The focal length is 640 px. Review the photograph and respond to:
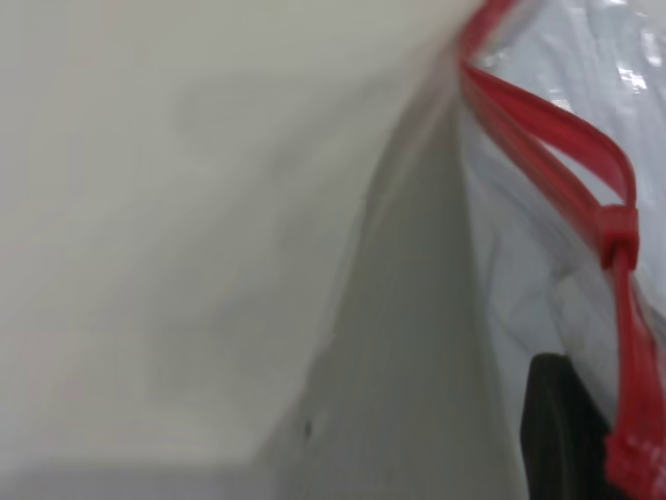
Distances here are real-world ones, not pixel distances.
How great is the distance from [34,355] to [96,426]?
2.7 centimetres

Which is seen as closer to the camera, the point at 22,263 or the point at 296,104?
the point at 22,263

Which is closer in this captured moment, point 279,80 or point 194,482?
point 194,482

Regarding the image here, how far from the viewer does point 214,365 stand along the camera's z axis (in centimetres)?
20.1

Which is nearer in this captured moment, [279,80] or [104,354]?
[104,354]

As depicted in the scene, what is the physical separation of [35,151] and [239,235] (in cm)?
6.9

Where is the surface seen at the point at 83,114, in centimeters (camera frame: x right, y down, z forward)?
(-8.5, -4.8, 21.3)

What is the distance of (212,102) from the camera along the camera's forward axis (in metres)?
0.232

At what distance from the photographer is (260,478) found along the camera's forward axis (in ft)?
0.654

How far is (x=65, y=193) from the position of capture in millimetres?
202

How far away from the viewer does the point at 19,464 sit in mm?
177

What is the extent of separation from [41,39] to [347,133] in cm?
11.3

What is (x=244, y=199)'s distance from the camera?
223 millimetres

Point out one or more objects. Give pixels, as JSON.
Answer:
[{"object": "red zipper", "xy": [583, 146]}]

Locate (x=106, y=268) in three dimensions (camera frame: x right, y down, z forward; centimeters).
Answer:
(-7.2, 0.3, 19.9)

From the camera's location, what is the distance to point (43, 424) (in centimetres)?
18.2

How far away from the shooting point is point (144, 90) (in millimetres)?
223

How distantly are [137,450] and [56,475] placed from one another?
0.022m
